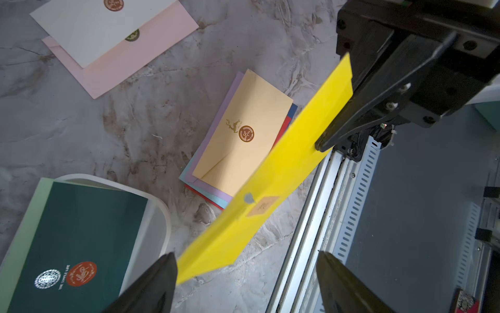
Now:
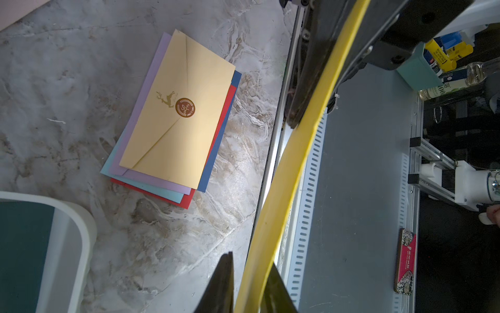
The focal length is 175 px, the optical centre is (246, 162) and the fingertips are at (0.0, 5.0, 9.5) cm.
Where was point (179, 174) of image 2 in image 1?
[233, 188]
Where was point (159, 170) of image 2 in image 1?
[219, 183]
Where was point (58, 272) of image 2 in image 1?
[142, 246]
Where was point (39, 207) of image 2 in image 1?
[140, 198]
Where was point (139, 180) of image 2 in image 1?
[204, 188]
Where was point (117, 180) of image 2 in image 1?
[189, 186]
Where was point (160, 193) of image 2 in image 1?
[217, 201]
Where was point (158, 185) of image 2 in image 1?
[217, 195]
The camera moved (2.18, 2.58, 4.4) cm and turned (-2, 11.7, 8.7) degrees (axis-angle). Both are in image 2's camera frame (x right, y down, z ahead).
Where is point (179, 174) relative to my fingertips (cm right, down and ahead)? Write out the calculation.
Match in image 1: (233, 188)
Lens distortion: small
Corrected for the turn = (233, 188) rotated by (2, -11.7, -8.7) degrees = (200, 187)
Parallax in x = 200 - 179 = 21 px
Pixels from centre = 200 - 246 = -46 px
Depth = (focal length * move right - pixels from centre * move ahead) / parallax = (175 * 2.18 - (-46) * 4.4) / 21 = (381.5 - (-202.4)) / 21 = 583.9 / 21 = 27.8 cm
Right of the camera = (x - centre x) * depth / focal length = (179 - 246) * 27.8 / 175 = -10.6 cm
Down from the camera = (y - centre y) * depth / focal length = (174 - 162) * 27.8 / 175 = 1.9 cm
From the fingertips = (right, down, depth) - fingertips = (-10.6, 1.9, 27.8) - (0.0, 5.0, 9.5) = (-10.6, -3.1, 18.3) cm
Between the fingers? no
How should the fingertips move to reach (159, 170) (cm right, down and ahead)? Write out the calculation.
Match in image 1: (219, 183)
Lens distortion: small
Corrected for the turn = (219, 183) rotated by (2, -11.7, -8.7) degrees = (184, 185)
Parallax in x = 184 - 159 = 25 px
Pixels from centre = 184 - 246 = -62 px
Depth = (focal length * move right - pixels from centre * move ahead) / parallax = (175 * 2.18 - (-62) * 4.4) / 25 = (381.5 - (-272.8)) / 25 = 654.3 / 25 = 26.2 cm
Right of the camera = (x - centre x) * depth / focal length = (159 - 246) * 26.2 / 175 = -13.0 cm
Down from the camera = (y - centre y) * depth / focal length = (170 - 162) * 26.2 / 175 = 1.2 cm
From the fingertips = (right, down, depth) - fingertips = (-13.0, 1.2, 26.2) - (0.0, 5.0, 9.5) = (-13.0, -3.8, 16.7) cm
Between the fingers? no
